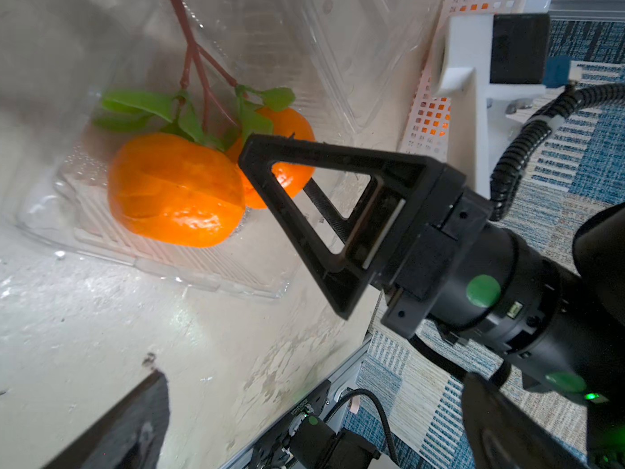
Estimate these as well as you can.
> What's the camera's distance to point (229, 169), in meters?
It's 0.15 meters away.
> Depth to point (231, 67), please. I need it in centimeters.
18 centimeters.
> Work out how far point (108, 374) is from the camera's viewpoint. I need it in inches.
8 inches.
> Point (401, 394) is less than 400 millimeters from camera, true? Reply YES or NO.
NO
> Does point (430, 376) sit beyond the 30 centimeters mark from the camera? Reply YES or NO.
YES
